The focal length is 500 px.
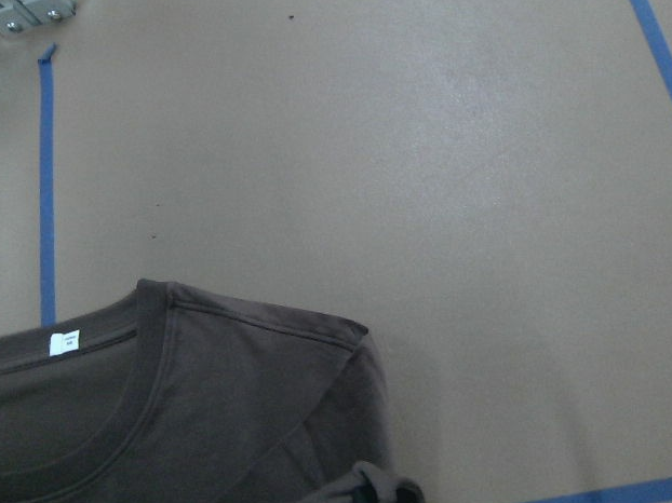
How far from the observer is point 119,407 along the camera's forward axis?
0.950 feet

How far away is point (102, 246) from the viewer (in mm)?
322

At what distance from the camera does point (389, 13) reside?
1.096 ft

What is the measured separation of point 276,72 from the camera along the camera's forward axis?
0.337m

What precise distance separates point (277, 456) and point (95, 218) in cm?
19.2

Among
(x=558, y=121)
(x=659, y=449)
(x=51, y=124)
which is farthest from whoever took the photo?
(x=51, y=124)

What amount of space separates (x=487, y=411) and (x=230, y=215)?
0.614 ft

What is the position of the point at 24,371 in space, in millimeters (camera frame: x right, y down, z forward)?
(-190, 74, 306)

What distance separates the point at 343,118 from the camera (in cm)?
31.9

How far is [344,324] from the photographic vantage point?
0.279 meters

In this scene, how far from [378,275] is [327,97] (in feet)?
0.407

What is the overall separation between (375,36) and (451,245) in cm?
15.3

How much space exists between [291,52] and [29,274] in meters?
0.227

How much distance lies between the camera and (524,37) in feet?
1.027

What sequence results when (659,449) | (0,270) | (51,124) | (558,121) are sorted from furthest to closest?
(51,124), (0,270), (558,121), (659,449)

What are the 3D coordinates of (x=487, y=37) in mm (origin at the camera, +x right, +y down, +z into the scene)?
(97, -137, 317)

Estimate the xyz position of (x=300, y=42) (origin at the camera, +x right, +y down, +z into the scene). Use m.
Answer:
(-0.024, -0.143, 0.340)

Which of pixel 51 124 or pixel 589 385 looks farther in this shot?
pixel 51 124

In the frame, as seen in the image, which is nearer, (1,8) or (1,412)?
(1,412)

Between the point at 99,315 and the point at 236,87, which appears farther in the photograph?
the point at 236,87

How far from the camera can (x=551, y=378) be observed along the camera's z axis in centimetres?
25.8

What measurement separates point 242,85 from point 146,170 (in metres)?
0.086

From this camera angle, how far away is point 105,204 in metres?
0.330
